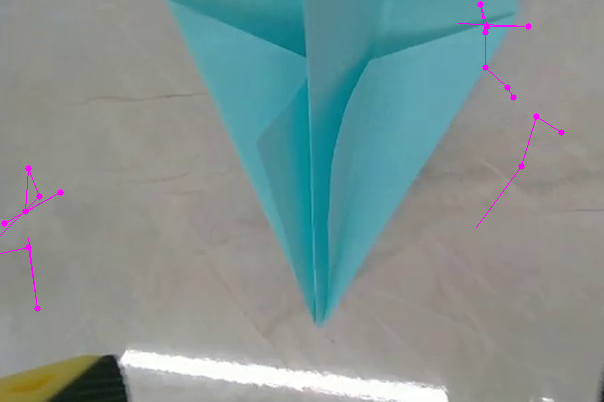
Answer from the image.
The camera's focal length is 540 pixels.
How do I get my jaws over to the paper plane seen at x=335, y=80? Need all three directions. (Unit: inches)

0.3 inches to the left, 0.9 inches up, 4.0 inches forward

